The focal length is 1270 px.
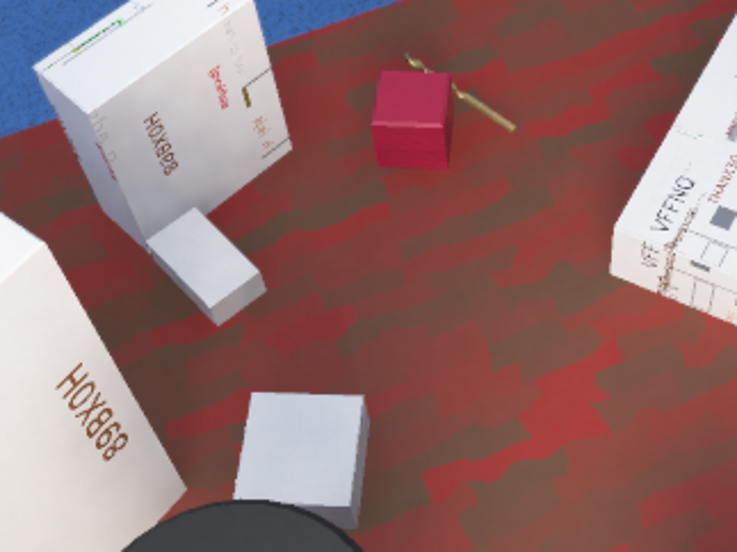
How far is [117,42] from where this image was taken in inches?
17.40

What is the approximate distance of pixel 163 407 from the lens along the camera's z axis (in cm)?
45.8

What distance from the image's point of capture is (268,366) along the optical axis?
462 mm

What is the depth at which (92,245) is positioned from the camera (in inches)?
19.75

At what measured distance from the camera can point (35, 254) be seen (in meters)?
0.316

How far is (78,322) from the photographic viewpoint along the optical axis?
1.126ft

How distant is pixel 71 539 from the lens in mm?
395

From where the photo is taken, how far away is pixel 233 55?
459 mm

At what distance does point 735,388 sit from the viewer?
43.5cm
